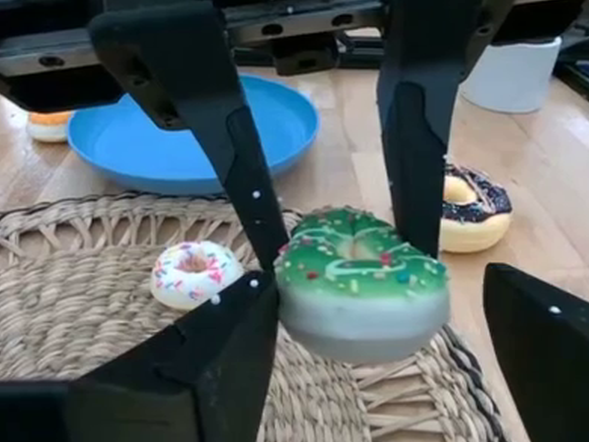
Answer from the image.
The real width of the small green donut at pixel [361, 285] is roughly 3.6 cm.
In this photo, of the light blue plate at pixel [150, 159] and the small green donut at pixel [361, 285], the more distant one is the light blue plate.
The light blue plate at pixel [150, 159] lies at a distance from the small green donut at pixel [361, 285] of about 32.9 cm.
